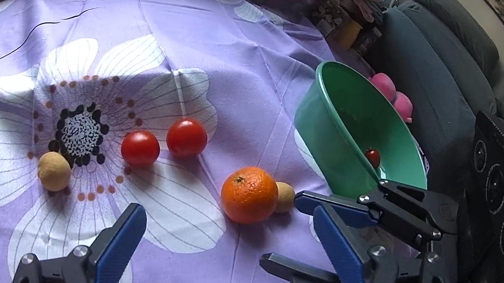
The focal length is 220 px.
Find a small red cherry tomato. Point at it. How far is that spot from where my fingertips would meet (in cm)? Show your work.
Where the fingertips would meet: pixel (232, 202), depth ≈ 13.1 cm
Small red cherry tomato: pixel (185, 139), depth ≈ 16.2 cm
Ahead = object depth - fingertip depth = 16.2 - 13.1 = 3.1 cm
Right of the fingertips ≈ -3.6 cm
Down from the fingertips ≈ -4.0 cm
Straight-line distance = sqrt(ahead^2 + right^2 + down^2) = sqrt(3.1^2 + (-3.6)^2 + (-4.0)^2) = 6.2 cm
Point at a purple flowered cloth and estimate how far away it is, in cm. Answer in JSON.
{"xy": [68, 68], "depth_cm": 13.8}
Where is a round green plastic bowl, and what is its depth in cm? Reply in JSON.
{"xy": [343, 134], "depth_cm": 16.3}
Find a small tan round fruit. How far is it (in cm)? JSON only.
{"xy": [54, 170], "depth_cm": 10.6}
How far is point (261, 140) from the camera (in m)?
0.200
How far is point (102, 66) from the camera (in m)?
0.156
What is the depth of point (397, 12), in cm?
61.3
